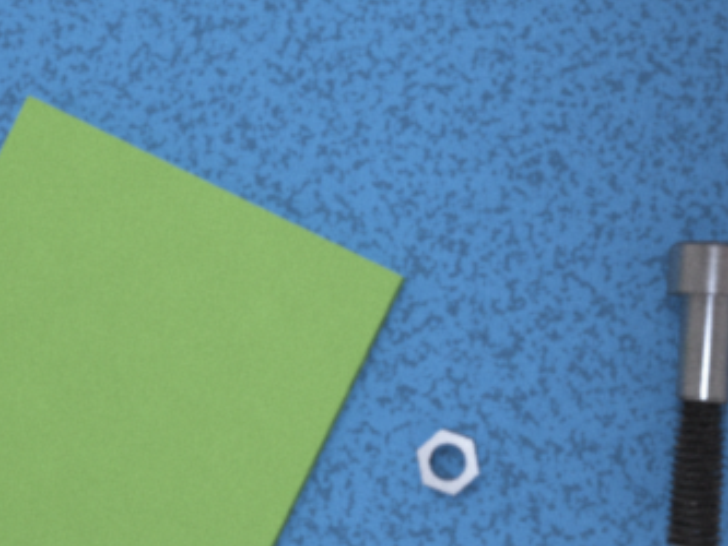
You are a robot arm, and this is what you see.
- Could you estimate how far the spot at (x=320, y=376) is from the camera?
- 21.1 cm
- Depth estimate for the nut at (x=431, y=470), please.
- 20.2 cm
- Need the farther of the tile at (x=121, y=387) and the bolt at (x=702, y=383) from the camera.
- the tile
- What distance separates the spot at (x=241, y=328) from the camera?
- 21.6 cm
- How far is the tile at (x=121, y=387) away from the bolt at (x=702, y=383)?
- 13.6 cm
